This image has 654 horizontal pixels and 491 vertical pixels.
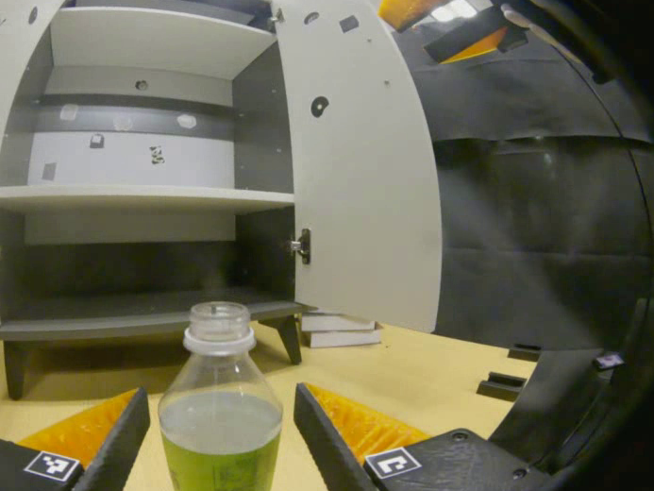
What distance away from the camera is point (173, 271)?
21.75 inches

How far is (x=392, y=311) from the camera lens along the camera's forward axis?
0.350m

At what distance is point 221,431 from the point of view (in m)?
0.098

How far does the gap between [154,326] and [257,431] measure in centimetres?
28.6

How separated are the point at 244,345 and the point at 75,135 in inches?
24.54

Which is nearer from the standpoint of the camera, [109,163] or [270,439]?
[270,439]

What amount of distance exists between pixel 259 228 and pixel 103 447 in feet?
1.718

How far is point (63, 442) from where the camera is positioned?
2.08 inches

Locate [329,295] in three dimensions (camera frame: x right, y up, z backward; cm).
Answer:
(0.6, -7.9, -42.6)

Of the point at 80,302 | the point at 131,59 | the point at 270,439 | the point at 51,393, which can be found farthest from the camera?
the point at 131,59

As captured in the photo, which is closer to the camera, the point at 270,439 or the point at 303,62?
the point at 270,439

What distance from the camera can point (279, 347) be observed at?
0.575m

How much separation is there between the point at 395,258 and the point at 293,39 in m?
0.476

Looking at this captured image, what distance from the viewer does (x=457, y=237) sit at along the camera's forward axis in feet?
3.275

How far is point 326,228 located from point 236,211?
226 millimetres

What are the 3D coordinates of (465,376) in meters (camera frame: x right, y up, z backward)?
(0.276, -0.252, -0.465)

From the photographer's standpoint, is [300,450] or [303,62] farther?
[303,62]

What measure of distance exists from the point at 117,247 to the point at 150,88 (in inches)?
17.26

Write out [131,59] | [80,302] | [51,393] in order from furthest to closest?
1. [131,59]
2. [80,302]
3. [51,393]

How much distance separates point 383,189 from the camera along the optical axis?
1.164 ft

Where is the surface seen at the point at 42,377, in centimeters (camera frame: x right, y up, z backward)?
(-41.7, -24.2, -26.7)

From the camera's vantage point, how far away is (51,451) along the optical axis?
0.146 feet

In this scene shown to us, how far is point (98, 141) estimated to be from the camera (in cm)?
45.2
